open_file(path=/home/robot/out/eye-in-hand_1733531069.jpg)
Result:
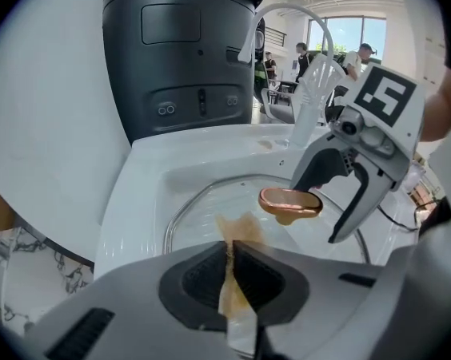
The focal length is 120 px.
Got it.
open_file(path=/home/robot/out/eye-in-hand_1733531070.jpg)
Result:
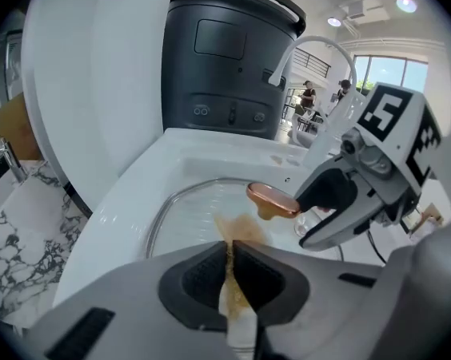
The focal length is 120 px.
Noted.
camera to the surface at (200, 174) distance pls 28.6 cm
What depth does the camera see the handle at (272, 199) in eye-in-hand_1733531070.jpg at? 13.4 cm
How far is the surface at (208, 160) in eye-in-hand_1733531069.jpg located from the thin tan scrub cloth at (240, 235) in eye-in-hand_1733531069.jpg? 16.9 cm
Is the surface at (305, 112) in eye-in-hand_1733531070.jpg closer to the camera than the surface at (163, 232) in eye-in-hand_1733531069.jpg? no
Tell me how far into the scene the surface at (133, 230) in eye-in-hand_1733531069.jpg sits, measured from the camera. 12.2 cm
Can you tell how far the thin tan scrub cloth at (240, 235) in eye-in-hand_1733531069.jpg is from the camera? 11.6 cm
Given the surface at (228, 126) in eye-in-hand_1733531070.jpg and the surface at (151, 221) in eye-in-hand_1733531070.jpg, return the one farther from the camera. the surface at (228, 126) in eye-in-hand_1733531070.jpg
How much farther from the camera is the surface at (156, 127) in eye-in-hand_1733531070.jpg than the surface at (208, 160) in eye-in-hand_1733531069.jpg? 6.6 cm
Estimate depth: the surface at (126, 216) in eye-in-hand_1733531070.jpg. 12.5 cm
